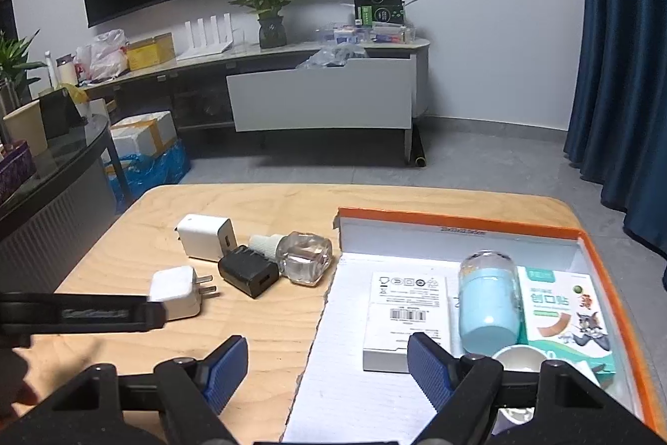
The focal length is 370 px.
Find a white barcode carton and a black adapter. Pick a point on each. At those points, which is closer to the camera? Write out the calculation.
White barcode carton: at (407, 303), depth ≈ 25.4 cm
Black adapter: at (247, 270), depth ≈ 30.5 cm
Depths: 25.4 < 30.5
Closer to the camera: white barcode carton
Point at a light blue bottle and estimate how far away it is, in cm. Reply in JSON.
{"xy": [488, 274], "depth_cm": 24.2}
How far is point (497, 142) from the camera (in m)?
1.45
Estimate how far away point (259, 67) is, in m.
1.16
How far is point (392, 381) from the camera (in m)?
0.23
